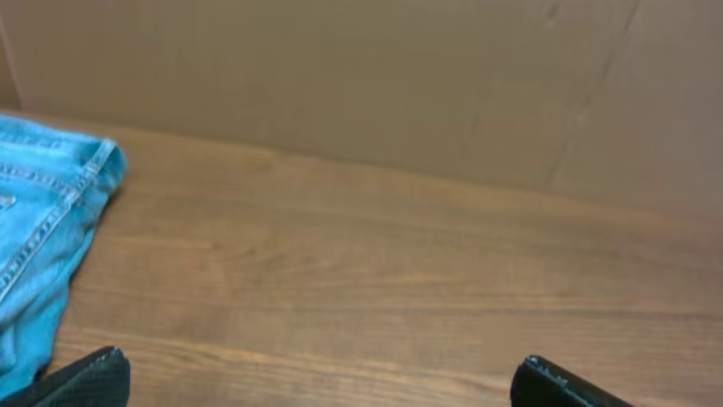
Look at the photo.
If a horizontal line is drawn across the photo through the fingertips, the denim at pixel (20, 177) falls above it.
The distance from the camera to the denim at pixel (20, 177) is 0.348 meters.
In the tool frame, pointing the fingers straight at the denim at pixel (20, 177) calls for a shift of 0.263 meters left and 0.043 meters down.
